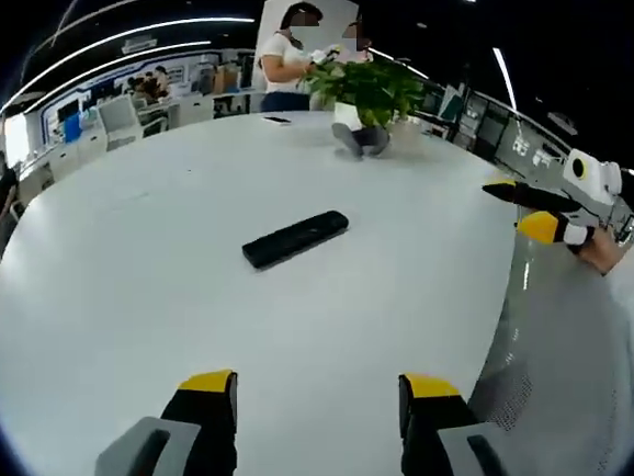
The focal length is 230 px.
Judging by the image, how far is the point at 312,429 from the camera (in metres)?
0.133

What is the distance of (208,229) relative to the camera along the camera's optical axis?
0.980 ft

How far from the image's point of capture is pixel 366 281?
260 mm

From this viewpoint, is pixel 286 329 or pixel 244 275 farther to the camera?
pixel 244 275

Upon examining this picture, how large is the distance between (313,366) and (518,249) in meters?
0.489

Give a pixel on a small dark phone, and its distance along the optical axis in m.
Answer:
(276, 120), 0.876 m

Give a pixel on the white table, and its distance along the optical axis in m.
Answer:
[156,284], 0.217 m

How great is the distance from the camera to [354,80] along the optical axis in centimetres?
55.3

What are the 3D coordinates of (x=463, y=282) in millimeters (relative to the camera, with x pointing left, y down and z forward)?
(-208, 59, 278)

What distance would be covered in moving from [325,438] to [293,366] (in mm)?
69

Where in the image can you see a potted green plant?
[365, 91]

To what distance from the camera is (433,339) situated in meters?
0.206

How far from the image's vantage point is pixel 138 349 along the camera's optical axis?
0.155 m

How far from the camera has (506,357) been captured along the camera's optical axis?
0.622ft

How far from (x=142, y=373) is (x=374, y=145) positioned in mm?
696

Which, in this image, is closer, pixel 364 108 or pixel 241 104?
pixel 364 108

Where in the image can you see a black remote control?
(294, 237)

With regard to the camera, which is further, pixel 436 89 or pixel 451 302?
pixel 436 89

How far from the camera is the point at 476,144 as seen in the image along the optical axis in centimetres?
409.7

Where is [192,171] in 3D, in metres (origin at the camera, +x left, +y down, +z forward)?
(0.269, -0.149, 0.438)

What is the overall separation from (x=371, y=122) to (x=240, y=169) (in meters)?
0.403
